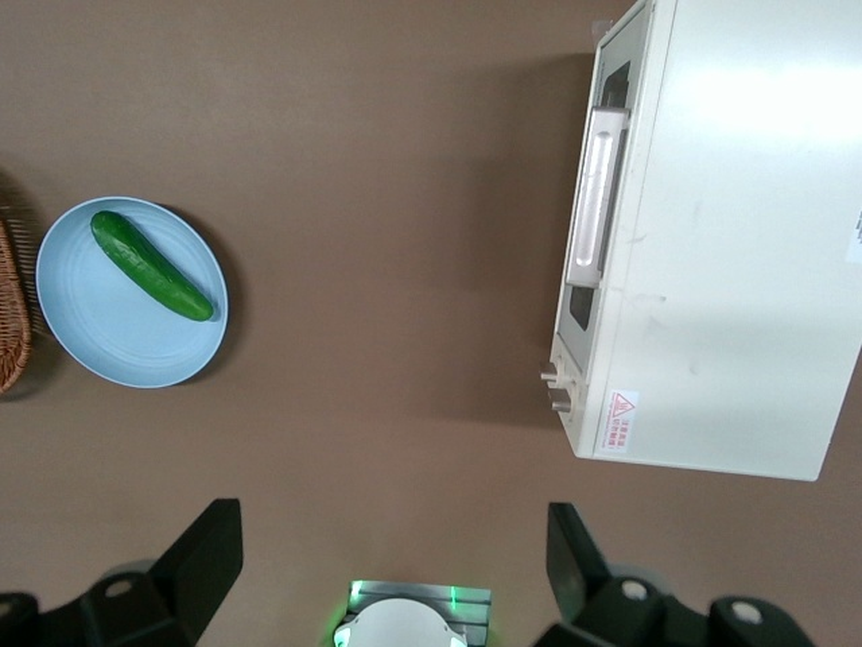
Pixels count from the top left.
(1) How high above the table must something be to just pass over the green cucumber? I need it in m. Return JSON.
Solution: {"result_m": 0.04}
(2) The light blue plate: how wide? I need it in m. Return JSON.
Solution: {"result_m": 0.23}
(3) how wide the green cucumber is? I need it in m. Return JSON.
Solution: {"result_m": 0.04}
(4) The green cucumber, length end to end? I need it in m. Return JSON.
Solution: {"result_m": 0.16}
